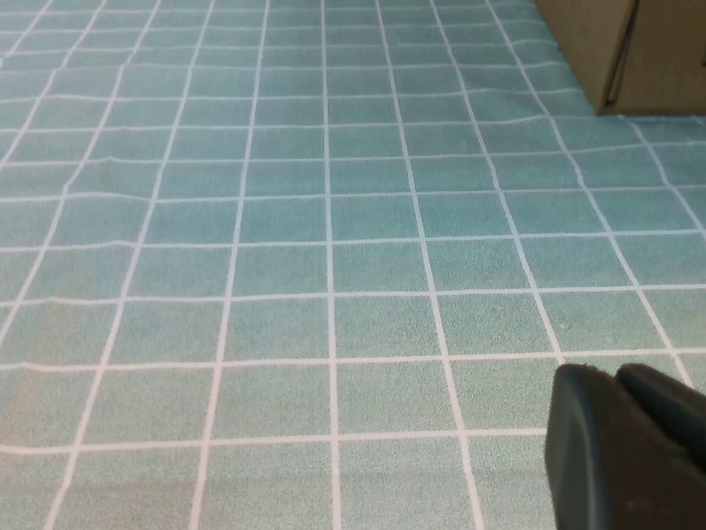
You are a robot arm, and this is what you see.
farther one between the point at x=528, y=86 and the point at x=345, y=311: the point at x=528, y=86
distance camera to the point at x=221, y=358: 28 centimetres
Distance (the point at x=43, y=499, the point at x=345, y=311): 14 centimetres
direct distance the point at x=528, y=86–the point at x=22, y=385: 35 centimetres
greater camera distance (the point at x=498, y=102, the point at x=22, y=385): the point at x=498, y=102
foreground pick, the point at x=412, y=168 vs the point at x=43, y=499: the point at x=43, y=499
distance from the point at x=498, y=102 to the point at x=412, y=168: 10 centimetres
